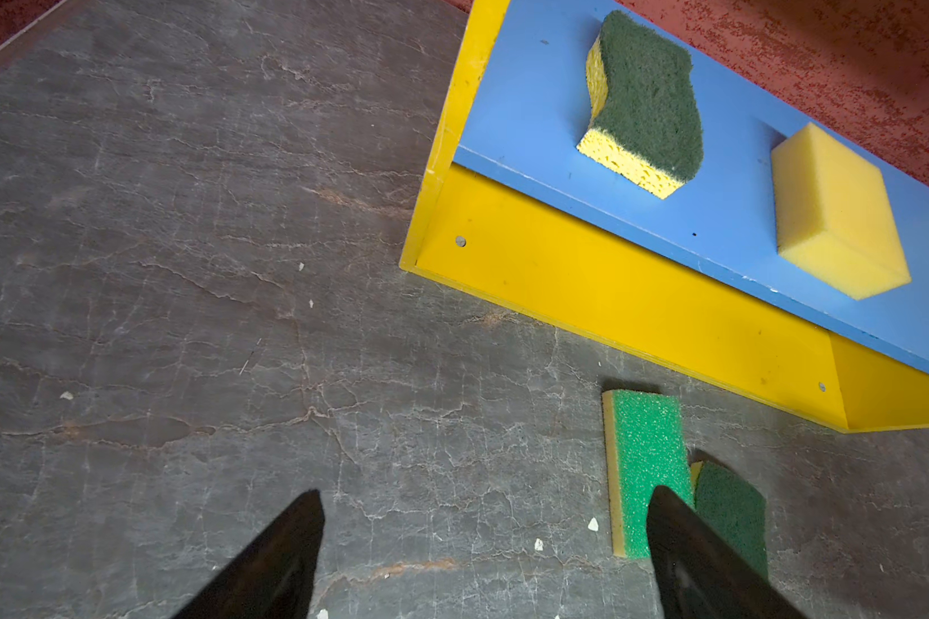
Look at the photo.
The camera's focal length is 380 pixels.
From the viewpoint of someone facing the lens, which side is the yellow sponge seen at column 832, row 207 on when compared to the scourer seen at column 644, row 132, left or right? left
Suppose a coordinate system puts the scourer at a lower x than the yellow sponge seen at column 832, row 207. Toward which image side, right or left, does x increase? right
In top-left-origin pixel coordinates, would checking whether the y of the yellow sponge seen at column 832, row 207 is below the y of the green-topped sponge seen at column 731, row 505 numerically return true? yes
Reading the photo row by row from the top, which of the scourer or the green-topped sponge seen at column 731, row 505 would you reach first? the scourer
